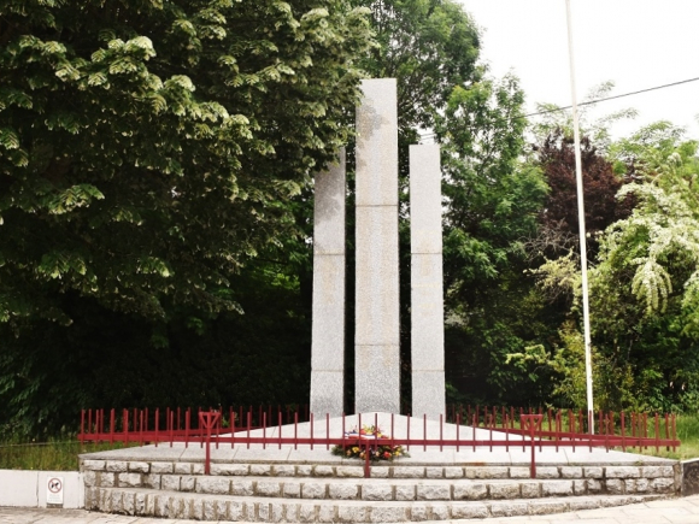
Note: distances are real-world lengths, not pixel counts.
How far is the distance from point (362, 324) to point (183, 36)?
6.09 meters

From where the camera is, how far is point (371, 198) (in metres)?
14.2

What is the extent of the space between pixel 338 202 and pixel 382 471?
6.06m

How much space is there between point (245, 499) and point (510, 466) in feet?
11.5

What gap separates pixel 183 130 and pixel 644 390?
12669 millimetres

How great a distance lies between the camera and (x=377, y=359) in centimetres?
1355

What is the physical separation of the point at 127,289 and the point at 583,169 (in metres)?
13.6

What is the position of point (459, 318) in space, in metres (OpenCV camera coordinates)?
(3.31, 1.70, 21.67)

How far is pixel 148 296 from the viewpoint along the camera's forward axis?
1352cm

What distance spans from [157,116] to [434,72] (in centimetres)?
1286

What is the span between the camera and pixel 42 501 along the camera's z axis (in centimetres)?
992

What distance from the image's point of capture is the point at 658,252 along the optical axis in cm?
1333

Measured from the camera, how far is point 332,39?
1225 cm

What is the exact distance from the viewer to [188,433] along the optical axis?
34.6 feet

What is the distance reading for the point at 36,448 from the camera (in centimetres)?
1224

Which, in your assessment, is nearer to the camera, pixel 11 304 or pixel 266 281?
pixel 11 304

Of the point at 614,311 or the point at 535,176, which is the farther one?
the point at 535,176

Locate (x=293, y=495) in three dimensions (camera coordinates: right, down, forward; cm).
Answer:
(-72, 302, 943)

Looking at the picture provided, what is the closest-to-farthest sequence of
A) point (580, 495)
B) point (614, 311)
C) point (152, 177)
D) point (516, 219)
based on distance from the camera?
point (580, 495) < point (152, 177) < point (614, 311) < point (516, 219)

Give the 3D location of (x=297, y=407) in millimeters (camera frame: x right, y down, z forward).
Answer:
(-1244, 3472, 17357)

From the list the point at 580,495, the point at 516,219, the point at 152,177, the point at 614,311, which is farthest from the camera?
the point at 516,219

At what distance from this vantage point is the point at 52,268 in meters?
9.80

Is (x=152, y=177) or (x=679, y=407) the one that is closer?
(x=152, y=177)
